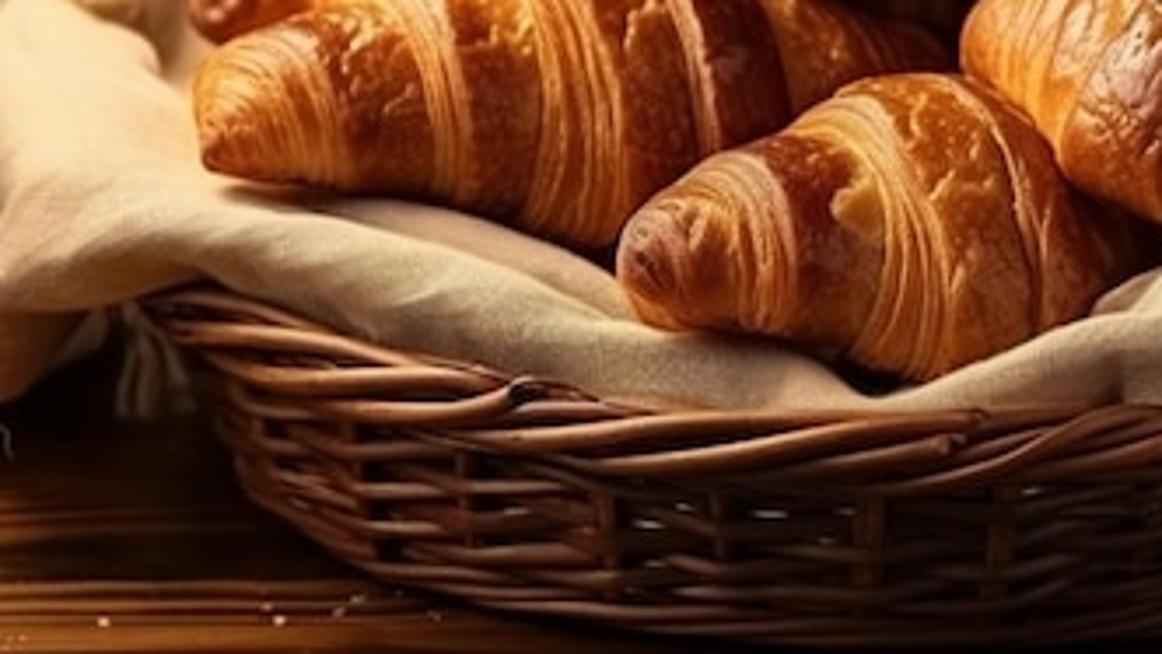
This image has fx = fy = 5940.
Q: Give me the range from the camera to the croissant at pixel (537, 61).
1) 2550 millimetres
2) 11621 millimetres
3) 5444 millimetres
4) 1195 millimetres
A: 4)
